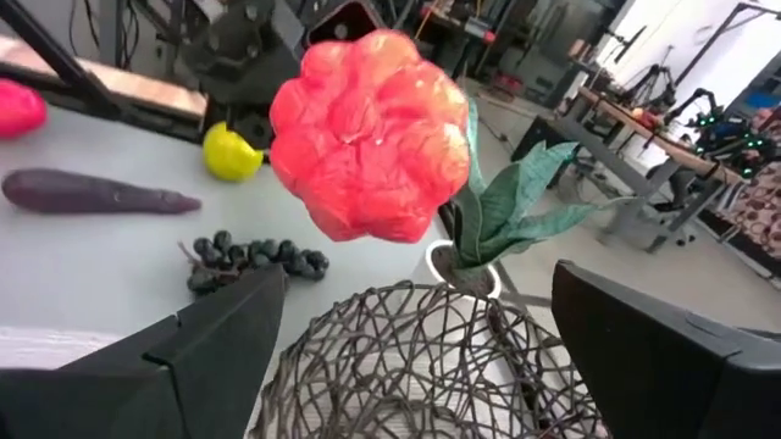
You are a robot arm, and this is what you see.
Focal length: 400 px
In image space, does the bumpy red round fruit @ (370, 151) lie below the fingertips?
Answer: no
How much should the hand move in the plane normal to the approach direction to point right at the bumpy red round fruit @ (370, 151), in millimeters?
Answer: left by 16 millimeters; up by 30 millimeters
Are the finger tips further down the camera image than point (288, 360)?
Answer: no
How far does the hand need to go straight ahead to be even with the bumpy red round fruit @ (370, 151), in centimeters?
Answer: 3.4 centimeters
